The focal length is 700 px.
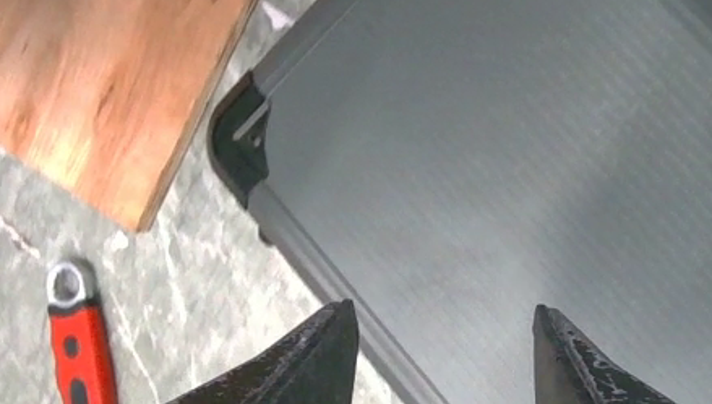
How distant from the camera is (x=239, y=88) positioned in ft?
1.11

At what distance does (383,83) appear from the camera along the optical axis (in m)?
0.31

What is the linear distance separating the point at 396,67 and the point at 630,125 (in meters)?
0.10

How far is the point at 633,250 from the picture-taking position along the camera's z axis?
0.26 meters

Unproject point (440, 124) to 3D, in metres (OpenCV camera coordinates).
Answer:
(0.036, -0.033, 0.296)

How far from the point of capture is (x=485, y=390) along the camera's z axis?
0.28m

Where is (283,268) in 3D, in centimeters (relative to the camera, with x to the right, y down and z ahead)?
(-4.2, 4.1, 43.6)

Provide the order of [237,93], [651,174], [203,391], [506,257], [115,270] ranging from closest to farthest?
1. [203,391]
2. [651,174]
3. [506,257]
4. [237,93]
5. [115,270]

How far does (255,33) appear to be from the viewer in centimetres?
44.9

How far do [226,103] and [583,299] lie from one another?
0.19 meters

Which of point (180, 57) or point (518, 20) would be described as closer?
point (518, 20)

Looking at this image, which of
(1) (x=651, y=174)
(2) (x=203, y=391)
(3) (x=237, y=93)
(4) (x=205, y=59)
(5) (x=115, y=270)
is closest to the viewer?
(2) (x=203, y=391)

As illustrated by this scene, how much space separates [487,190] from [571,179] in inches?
1.38

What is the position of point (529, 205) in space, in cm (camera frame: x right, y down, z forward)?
(7.1, 0.1, 28.0)

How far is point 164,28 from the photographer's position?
45.9cm

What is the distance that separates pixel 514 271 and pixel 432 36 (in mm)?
105

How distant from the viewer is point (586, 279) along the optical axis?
27.0 cm

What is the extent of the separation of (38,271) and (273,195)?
0.841 feet

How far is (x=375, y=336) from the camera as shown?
0.30 m

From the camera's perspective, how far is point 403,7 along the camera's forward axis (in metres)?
0.30

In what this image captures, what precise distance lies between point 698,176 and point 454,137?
0.326ft

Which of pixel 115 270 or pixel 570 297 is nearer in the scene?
pixel 570 297
